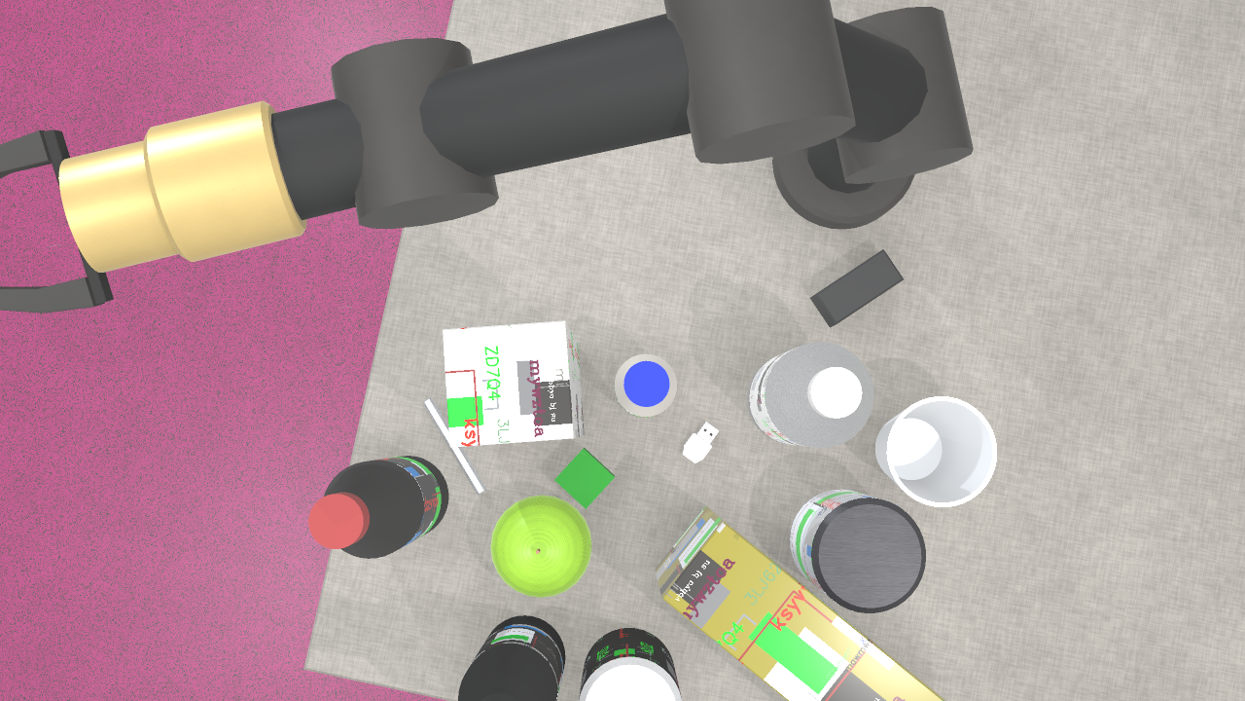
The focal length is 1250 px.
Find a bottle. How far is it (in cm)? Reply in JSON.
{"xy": [811, 396], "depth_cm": 73.0}
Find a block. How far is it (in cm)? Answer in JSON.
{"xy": [857, 288], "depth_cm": 89.2}
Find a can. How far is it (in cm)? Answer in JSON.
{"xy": [858, 550], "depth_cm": 80.0}
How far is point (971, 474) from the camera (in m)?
0.846
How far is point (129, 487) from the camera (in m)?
1.562
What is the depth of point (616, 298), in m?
0.920
